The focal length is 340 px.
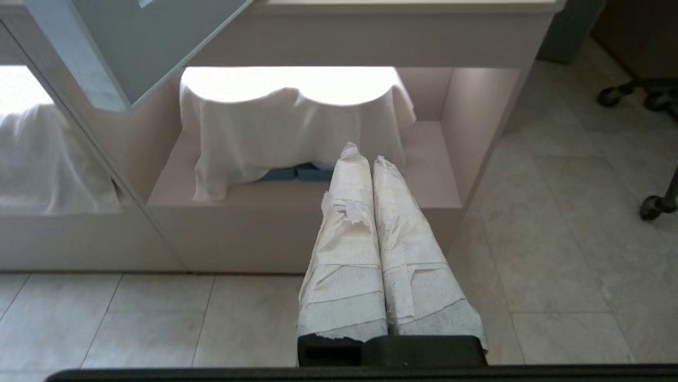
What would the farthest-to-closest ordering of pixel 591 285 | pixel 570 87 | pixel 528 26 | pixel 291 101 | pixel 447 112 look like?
1. pixel 570 87
2. pixel 591 285
3. pixel 447 112
4. pixel 291 101
5. pixel 528 26

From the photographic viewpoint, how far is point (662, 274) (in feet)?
4.04

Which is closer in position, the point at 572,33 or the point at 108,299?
the point at 108,299

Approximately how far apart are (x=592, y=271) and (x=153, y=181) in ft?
4.89

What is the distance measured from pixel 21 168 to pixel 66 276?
510mm

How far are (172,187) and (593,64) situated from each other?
234.6cm

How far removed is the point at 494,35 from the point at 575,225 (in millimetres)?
1124

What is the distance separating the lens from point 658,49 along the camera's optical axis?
178.9 centimetres

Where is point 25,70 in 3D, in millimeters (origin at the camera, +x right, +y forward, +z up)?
(-827, 895, 314)

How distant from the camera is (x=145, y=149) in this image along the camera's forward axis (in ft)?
2.97

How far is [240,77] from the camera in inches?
32.37

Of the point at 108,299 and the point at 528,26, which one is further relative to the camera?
the point at 108,299

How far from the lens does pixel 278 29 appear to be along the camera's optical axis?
0.54 meters

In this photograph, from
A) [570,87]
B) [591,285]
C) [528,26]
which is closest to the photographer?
[528,26]

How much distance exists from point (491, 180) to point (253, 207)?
1061 mm

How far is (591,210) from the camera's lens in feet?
4.59

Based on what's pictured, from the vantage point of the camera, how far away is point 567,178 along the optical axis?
1.50m

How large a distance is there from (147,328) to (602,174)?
1896mm

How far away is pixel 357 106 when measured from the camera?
29.84 inches

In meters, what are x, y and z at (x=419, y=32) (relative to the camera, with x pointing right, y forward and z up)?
(0.122, 0.539, 0.249)

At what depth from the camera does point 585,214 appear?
1388 millimetres

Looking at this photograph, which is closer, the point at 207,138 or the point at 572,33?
the point at 207,138

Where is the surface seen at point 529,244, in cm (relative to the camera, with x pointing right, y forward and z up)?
(71.1, 130.0, -19.9)
